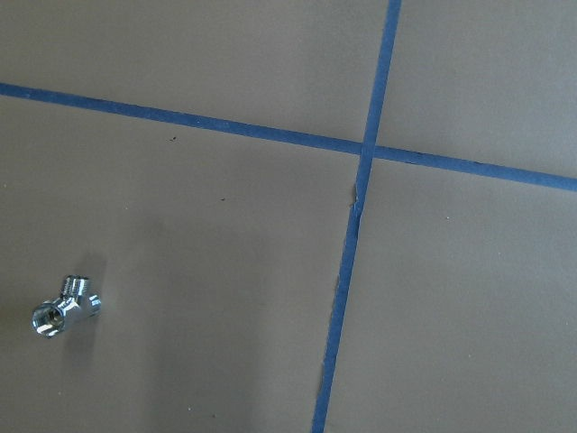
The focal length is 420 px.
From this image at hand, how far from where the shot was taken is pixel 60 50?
0.35m

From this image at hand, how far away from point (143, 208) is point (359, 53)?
0.717ft

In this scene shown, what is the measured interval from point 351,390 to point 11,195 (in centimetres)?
32.6

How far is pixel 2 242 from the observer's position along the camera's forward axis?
35.0 cm

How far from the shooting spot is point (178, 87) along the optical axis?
1.134 ft

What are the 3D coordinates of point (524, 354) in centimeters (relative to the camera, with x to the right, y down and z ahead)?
(18.9, 11.2, 33.4)

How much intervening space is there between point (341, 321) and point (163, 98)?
23.5cm

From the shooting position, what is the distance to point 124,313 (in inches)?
13.62

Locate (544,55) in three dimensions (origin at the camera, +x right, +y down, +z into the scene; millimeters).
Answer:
(206, -129, 335)

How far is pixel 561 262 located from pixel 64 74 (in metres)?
0.44

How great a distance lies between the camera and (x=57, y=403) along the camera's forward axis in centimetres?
34.7

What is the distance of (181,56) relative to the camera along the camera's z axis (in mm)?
346

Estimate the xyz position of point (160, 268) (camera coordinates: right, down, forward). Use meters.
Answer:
(-0.107, 0.044, 0.345)

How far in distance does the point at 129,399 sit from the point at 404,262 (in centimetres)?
25.3

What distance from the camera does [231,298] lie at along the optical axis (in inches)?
13.50

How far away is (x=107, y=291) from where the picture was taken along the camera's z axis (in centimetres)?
34.7

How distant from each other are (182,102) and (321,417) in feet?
0.93

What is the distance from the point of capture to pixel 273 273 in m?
0.34
